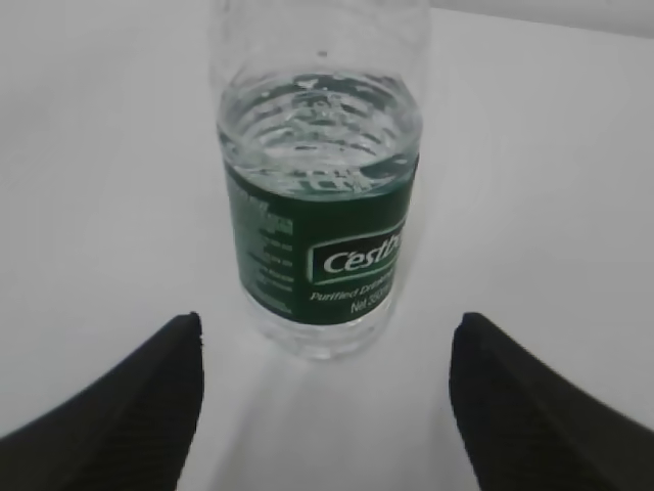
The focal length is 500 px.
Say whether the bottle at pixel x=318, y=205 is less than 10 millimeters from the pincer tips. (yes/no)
No

